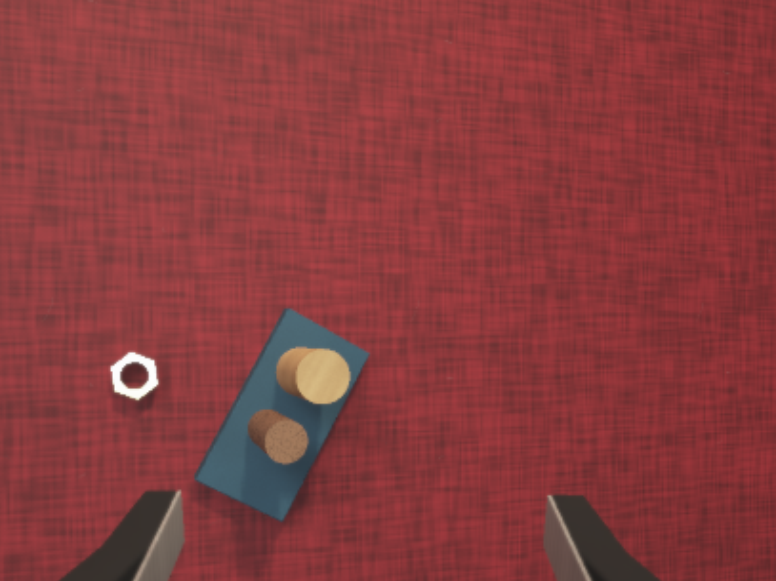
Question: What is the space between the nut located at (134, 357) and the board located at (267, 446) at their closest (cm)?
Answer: 3.1 cm.

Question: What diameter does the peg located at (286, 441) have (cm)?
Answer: 1.5 cm.

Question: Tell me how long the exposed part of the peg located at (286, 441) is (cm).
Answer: 4.3 cm.

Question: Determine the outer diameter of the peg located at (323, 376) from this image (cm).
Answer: 2.0 cm.

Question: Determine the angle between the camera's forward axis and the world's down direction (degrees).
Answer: 19 deg.

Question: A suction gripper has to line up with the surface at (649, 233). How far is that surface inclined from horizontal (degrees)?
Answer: 0 deg.

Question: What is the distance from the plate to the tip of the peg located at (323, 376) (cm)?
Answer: 4.1 cm.

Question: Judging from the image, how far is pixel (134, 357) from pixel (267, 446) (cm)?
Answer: 7.0 cm.

